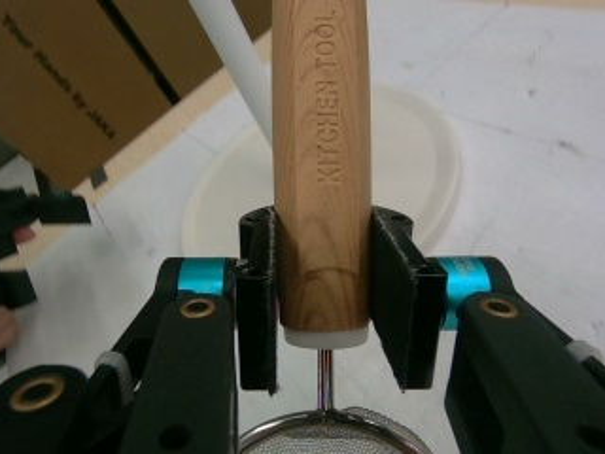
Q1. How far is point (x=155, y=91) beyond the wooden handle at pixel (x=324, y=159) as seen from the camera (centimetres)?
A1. 171.1

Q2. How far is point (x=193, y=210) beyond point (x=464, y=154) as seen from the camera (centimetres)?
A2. 5.3

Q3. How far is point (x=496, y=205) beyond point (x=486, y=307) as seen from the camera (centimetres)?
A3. 17.1

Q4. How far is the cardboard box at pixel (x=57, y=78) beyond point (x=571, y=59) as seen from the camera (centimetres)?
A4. 128.1

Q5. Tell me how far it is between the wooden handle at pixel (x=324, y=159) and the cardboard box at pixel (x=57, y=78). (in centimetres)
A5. 185.9

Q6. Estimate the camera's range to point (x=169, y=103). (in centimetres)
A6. 186.7

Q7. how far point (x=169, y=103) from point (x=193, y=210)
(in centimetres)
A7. 172.5

